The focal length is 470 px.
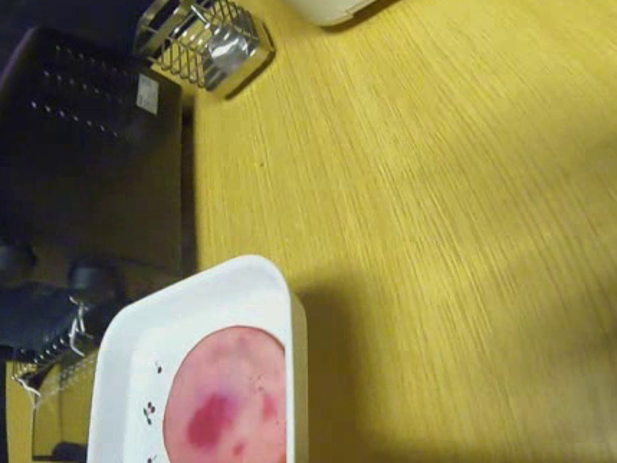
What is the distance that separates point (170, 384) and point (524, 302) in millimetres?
172

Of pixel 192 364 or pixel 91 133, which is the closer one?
pixel 192 364

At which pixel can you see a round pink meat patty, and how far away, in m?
(226, 413), 0.180 m

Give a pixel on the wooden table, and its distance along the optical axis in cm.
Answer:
(587, 227), 17.4 cm

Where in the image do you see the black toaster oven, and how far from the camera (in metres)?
[43, 213], 0.262 metres

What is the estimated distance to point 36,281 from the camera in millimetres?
278

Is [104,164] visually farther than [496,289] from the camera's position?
Yes

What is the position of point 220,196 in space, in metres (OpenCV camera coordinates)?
(-0.066, -0.032, 0.355)

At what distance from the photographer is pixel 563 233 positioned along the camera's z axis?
0.594 ft

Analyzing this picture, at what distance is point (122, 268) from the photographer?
298 millimetres

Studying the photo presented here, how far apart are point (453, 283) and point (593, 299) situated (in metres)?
0.066

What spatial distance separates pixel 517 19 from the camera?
22.7 centimetres

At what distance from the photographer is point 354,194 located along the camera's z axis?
26.6cm

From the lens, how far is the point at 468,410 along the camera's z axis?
0.597ft

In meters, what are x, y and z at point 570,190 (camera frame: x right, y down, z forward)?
(0.114, -0.024, 0.185)

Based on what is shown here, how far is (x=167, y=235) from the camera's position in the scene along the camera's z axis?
329 mm

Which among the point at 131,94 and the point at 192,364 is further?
the point at 131,94

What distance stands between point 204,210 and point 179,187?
0.099 ft

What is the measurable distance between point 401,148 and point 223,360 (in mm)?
158

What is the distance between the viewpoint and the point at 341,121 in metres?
0.294

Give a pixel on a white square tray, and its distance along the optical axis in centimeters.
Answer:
(128, 430), 21.7 centimeters
